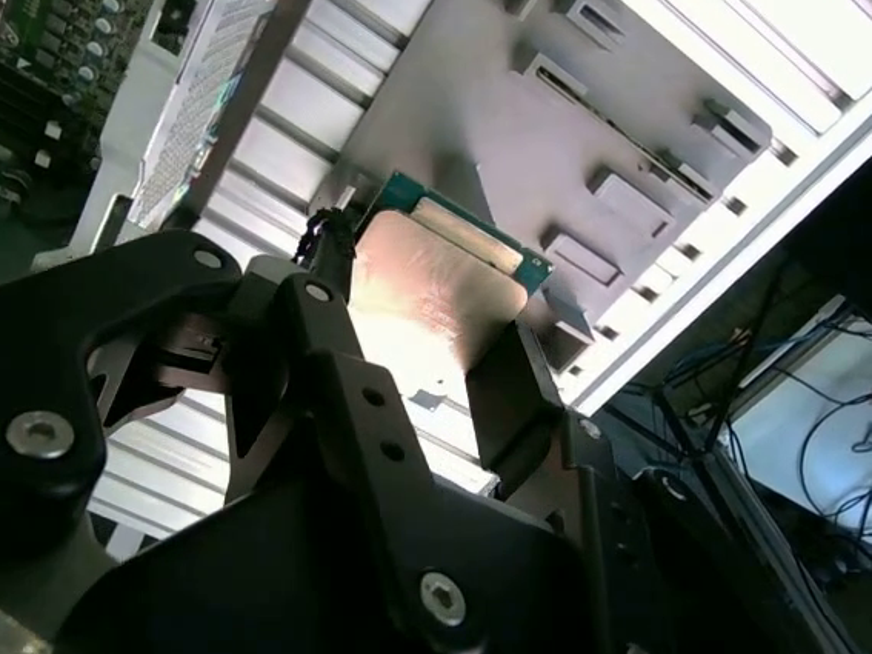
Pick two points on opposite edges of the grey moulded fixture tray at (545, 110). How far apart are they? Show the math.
Actual size ~ 21.6 cm
Opposite edges: (400, 58), (674, 241)
Size in the image = sqrt((674 - 400)**2 + (241 - 58)**2) = 329 px
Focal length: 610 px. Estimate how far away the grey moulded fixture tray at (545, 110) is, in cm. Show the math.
Depth = focal length * actual size / size in the image = 610 * 21.6 / 329 = 40.0 cm
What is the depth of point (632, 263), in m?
0.417
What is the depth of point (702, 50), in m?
0.347
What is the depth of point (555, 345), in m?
0.438
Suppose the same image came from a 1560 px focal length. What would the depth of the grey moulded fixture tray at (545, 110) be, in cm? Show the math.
Depth = focal length * actual size / size in the image = 1560 * 21.6 / 329 = 102.4 cm
